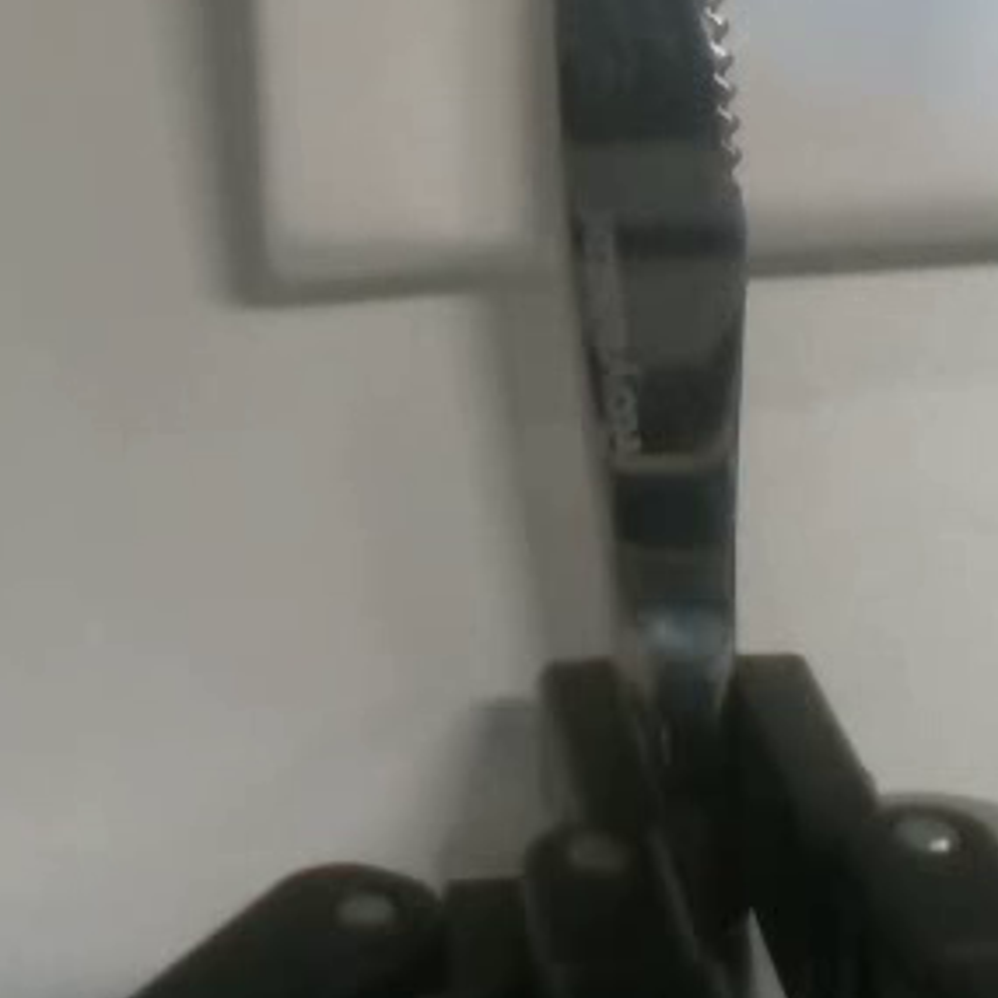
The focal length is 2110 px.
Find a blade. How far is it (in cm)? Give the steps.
Position in the image: (646, 124)
Edges: (566, 173), (730, 157)
Size in the image = √((730 - 566)² + (173 - 157)²) = 165 px
Actual size ≈ 1.3 cm
Depth = focal length × actual size / size in the image = 2110 × 1.3 / 165 = 16.6 cm
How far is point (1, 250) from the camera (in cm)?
22.8
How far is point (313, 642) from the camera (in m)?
0.219
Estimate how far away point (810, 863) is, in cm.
14.5
